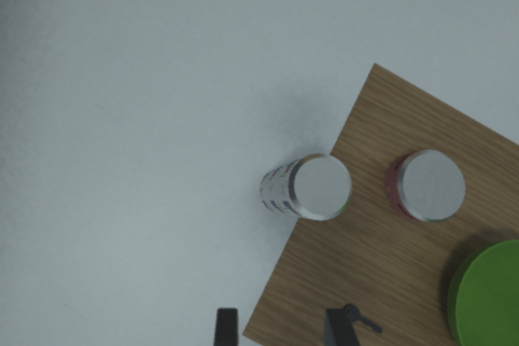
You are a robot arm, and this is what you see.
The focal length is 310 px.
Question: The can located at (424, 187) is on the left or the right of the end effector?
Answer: Right

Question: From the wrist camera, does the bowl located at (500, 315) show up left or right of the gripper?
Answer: Right

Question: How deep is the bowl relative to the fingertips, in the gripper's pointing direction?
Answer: Approximately 8.8 inches

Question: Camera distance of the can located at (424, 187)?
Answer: Approximately 14.0 inches

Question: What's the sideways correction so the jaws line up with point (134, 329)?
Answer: 5.2 inches left

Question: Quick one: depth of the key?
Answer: Approximately 14.3 inches

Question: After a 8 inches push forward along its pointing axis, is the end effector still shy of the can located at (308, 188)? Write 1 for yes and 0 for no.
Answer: 0

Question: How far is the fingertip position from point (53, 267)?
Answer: Approximately 12.9 inches

